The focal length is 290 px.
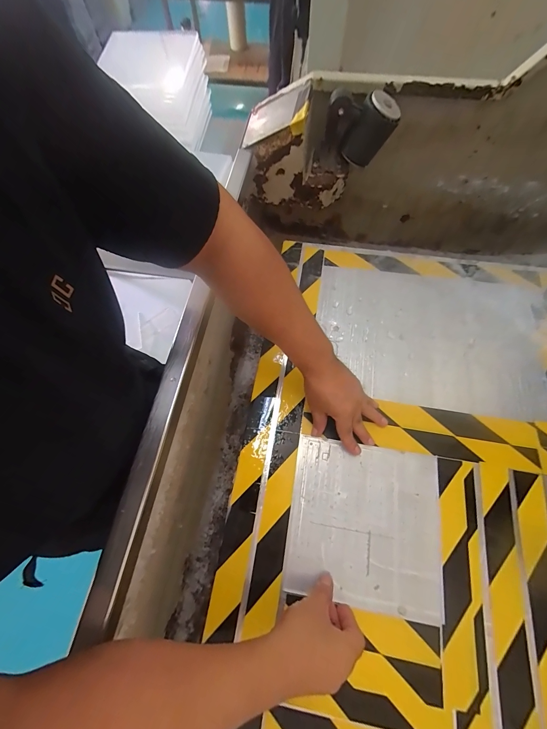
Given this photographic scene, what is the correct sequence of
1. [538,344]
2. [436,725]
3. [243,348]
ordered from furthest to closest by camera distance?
1. [243,348]
2. [538,344]
3. [436,725]

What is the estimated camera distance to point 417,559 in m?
0.391

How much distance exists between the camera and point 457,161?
610 mm

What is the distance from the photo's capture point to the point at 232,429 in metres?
0.650

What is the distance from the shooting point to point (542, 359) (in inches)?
19.43

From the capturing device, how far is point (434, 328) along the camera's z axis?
529 millimetres

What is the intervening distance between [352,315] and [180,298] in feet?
3.332

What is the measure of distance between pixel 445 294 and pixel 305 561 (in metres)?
0.516

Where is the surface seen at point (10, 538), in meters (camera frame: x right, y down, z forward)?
(-0.290, 0.192, 0.324)

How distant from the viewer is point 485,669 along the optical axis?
0.351 meters

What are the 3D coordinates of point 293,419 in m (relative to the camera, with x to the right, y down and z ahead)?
(0.032, 0.089, 0.473)

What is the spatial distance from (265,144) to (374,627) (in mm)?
749

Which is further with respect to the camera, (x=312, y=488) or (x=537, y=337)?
(x=537, y=337)

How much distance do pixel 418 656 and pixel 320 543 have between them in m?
0.163

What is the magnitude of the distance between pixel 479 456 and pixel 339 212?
0.641 m

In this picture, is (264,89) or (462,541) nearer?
(462,541)

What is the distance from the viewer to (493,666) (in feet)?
1.153

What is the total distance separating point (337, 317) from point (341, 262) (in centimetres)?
13.0

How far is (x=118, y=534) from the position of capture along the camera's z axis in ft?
1.009

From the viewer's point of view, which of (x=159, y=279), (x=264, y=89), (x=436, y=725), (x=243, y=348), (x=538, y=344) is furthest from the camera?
(x=264, y=89)

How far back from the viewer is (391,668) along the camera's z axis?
13.90 inches

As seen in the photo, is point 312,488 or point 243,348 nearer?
point 312,488

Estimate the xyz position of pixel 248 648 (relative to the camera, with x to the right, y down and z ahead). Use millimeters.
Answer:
(-24, 269, 278)
